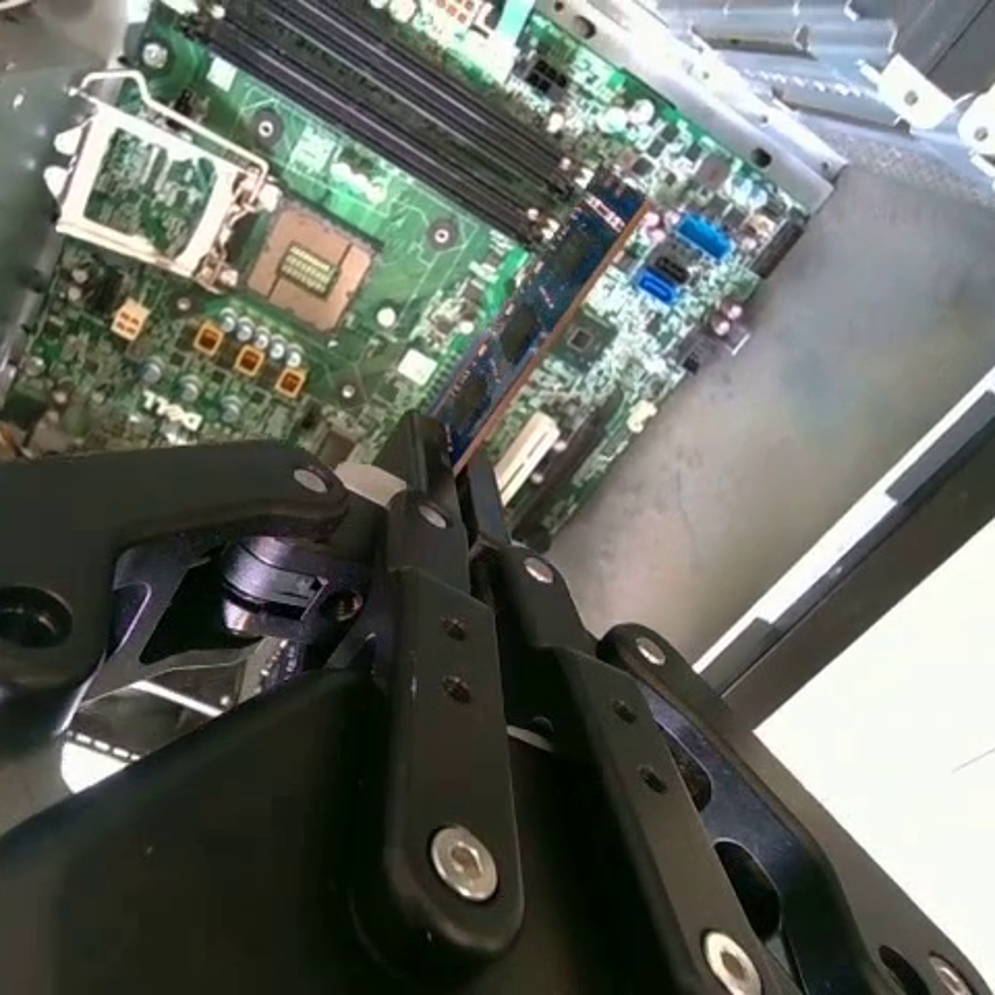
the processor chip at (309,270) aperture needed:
3.8 centimeters
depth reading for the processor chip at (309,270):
32.3 centimeters
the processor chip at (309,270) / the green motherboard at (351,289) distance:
1.8 centimeters
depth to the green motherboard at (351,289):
32.4 centimeters
